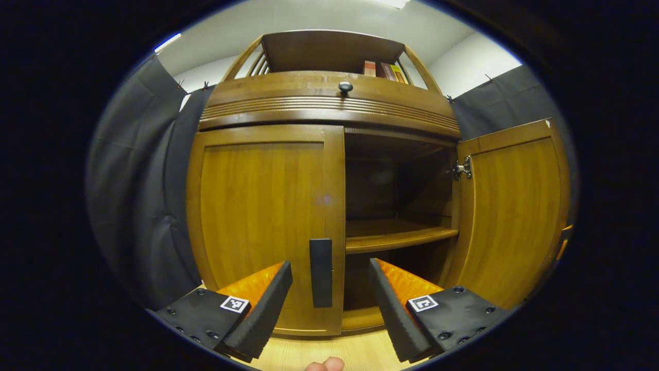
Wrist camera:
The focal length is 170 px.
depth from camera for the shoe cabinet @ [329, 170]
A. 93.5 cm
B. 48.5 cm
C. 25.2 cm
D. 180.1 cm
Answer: C
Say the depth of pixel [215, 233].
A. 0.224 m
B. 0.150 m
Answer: A
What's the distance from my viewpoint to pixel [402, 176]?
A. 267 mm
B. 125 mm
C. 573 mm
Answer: C
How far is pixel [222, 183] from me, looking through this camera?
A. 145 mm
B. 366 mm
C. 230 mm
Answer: C
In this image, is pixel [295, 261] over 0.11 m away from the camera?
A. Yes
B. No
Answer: A
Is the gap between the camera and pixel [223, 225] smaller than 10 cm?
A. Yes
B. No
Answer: B
